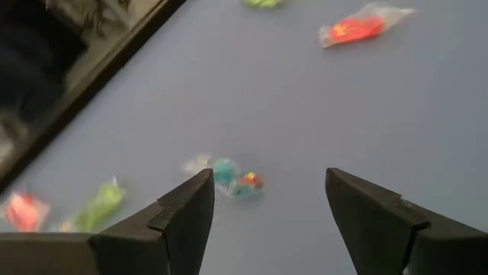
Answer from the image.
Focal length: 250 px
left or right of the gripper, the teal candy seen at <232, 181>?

Left.

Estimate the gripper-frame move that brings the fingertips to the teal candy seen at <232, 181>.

20 mm to the left, then 38 mm down, then 69 mm forward.

